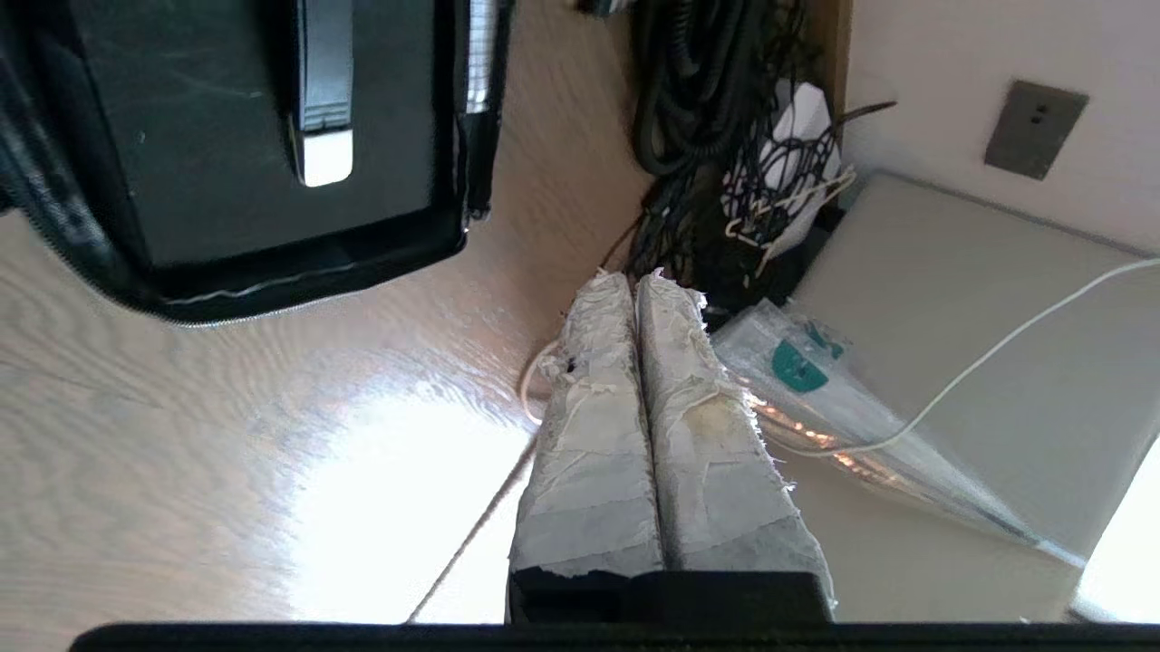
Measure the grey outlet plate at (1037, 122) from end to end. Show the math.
Real size: about 13.9 cm
Endpoints: (1018, 173), (1051, 87)
Apparent size = sqrt((1051 - 1018)^2 + (173 - 87)^2) = 92 px
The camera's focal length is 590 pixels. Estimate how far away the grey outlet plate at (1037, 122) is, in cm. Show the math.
Distance from the camera = focal length * real size / apparent size = 590 * 13.9 / 92 = 89.1 cm
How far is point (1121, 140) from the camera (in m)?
0.780
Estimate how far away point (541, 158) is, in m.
0.617
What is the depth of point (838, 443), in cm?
79.2
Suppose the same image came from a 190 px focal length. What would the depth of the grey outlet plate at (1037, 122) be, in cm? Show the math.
Distance from the camera = focal length * real size / apparent size = 190 * 13.9 / 92 = 28.7 cm
